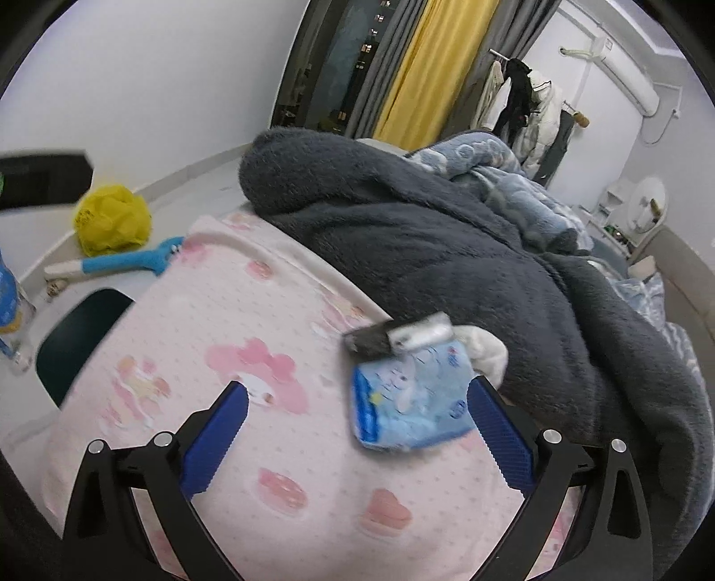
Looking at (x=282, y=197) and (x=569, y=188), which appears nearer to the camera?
(x=282, y=197)

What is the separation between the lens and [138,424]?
0.110 meters

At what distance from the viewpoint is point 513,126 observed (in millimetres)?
1282

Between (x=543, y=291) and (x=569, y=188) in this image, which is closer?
(x=543, y=291)

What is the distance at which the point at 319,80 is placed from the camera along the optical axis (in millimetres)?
1676

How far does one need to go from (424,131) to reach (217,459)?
198.6 cm

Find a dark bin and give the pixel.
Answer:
(77, 333)

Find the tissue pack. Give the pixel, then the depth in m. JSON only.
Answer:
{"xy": [409, 400], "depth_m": 0.154}

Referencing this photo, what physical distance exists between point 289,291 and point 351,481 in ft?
0.512

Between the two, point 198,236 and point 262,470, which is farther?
point 198,236

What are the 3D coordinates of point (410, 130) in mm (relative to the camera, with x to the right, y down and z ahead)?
(366, -1167, 1585)

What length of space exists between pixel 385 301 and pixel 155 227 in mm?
1121

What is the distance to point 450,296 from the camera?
22.8 centimetres

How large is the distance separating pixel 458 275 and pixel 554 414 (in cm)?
16.0

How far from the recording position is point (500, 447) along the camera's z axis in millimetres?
78

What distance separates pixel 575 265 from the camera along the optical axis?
11.23 inches

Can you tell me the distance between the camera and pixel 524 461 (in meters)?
0.061

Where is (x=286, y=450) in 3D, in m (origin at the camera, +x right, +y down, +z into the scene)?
(-0.040, 0.084, 0.136)

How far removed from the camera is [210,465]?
7.1 cm
